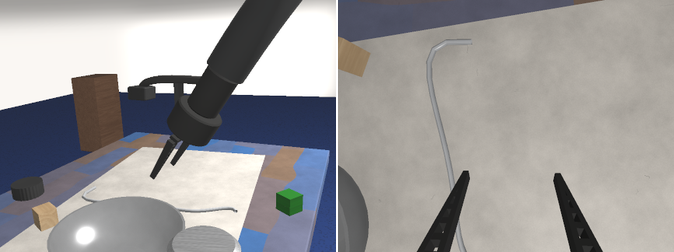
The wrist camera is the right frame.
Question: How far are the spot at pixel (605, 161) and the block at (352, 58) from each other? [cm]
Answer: 28.5 centimetres

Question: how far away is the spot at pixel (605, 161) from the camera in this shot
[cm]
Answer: 16.7 centimetres

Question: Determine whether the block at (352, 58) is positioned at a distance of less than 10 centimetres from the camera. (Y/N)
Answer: N

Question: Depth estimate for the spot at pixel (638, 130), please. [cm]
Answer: 16.6 centimetres

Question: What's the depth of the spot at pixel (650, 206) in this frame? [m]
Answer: 0.163 metres

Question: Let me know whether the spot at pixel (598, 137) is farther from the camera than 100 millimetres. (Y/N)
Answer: Y

